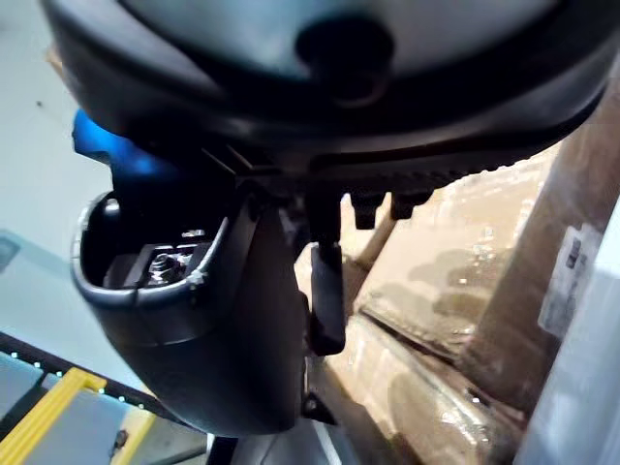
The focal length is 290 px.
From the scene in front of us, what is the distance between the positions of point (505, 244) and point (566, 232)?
3.4 centimetres

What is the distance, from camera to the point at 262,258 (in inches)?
2.62

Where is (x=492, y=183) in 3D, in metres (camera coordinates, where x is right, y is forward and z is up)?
(0.111, 0.185, 0.034)

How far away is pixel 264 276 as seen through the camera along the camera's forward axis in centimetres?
6.8

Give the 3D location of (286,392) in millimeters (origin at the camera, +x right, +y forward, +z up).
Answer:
(-8, 79, -42)

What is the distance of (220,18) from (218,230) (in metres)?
0.033

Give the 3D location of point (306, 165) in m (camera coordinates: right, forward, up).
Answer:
(-0.002, 0.062, 0.015)

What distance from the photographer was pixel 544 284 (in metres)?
0.157

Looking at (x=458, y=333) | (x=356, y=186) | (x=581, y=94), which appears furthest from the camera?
(x=458, y=333)

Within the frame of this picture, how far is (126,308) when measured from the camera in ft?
0.162

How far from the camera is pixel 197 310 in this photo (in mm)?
50

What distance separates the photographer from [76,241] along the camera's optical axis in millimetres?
58

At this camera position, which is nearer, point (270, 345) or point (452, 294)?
point (270, 345)

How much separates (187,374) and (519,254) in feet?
0.548

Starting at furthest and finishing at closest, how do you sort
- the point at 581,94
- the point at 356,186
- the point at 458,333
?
the point at 458,333, the point at 356,186, the point at 581,94

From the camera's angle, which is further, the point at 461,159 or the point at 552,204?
the point at 552,204

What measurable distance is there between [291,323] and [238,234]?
0.119 ft

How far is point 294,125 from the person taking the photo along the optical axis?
0.169ft

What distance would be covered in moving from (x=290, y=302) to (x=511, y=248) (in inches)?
5.31

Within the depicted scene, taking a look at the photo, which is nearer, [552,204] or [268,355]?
[268,355]

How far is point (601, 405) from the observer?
10.0cm

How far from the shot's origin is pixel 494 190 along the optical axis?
181 mm

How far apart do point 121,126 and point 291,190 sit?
3.6 cm
